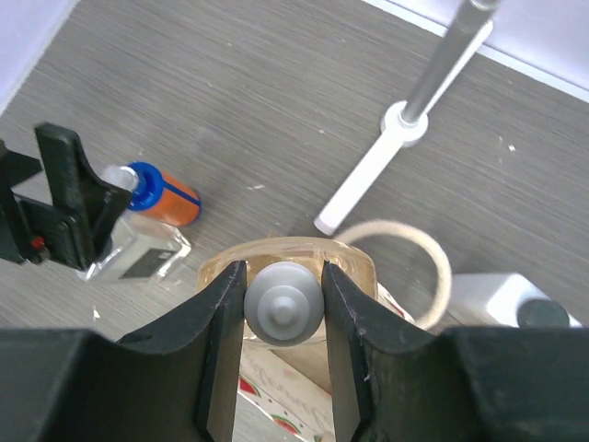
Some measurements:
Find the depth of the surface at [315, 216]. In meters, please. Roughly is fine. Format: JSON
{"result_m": 0.50}
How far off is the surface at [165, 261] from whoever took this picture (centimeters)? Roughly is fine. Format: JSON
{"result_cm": 47}
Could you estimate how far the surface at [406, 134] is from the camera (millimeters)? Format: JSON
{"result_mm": 477}
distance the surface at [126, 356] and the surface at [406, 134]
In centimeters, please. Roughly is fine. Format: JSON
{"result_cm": 49}
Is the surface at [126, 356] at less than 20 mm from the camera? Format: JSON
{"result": false}
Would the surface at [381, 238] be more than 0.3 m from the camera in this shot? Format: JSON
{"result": true}
